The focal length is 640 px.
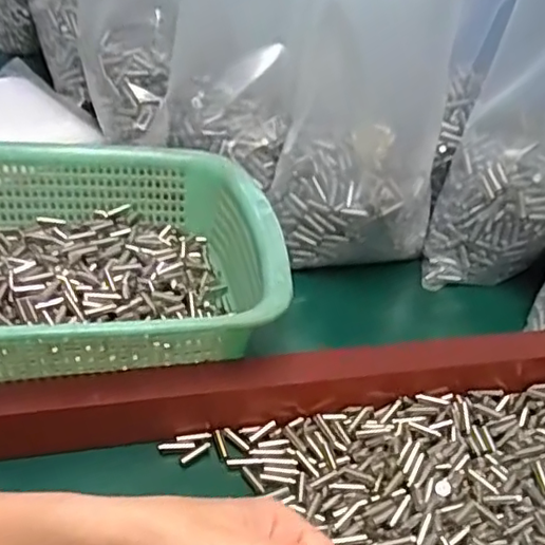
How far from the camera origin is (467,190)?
52.1 centimetres

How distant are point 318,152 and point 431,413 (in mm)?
226

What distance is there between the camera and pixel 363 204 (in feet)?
1.605

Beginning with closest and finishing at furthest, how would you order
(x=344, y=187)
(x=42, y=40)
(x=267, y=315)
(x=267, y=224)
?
1. (x=267, y=315)
2. (x=267, y=224)
3. (x=344, y=187)
4. (x=42, y=40)

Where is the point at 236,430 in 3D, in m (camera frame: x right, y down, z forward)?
(-0.023, 0.098, 0.383)

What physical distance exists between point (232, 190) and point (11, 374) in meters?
0.217

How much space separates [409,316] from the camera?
56.4 centimetres

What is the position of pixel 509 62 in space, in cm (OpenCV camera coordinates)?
(17.6, -15.1, 50.8)

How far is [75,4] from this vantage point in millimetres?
709

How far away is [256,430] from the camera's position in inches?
15.06

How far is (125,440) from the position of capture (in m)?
0.372

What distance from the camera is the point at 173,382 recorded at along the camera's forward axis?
0.364m

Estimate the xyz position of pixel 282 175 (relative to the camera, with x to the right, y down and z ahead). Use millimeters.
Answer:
(8, -73, 526)

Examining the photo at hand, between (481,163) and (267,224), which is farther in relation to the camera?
(481,163)

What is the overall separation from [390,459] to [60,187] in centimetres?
32.5

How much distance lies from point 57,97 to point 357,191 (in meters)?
0.378

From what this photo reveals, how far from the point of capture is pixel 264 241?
430 millimetres

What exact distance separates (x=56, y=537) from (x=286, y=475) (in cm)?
15.2

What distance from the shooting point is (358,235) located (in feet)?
1.647

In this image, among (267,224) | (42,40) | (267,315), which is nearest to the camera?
(267,315)

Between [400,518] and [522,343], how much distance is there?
0.167 m

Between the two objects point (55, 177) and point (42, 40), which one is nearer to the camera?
point (55, 177)

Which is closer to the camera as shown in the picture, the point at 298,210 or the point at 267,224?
the point at 267,224
